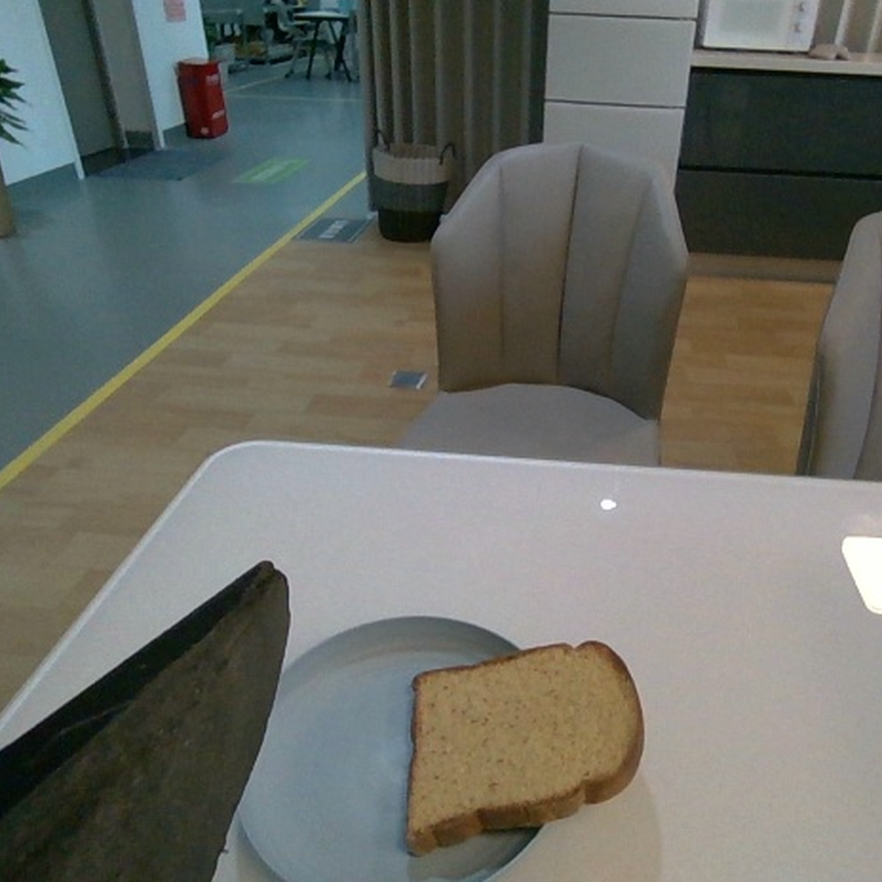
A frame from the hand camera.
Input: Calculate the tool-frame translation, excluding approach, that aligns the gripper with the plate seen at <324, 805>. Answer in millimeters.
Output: left by 132 mm, then down by 353 mm
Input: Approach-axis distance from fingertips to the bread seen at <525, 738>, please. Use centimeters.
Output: 22.8 cm
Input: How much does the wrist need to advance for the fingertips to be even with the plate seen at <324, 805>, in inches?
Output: 8.1 in
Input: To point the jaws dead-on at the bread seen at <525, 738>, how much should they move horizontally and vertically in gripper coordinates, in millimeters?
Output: left by 9 mm, then down by 320 mm
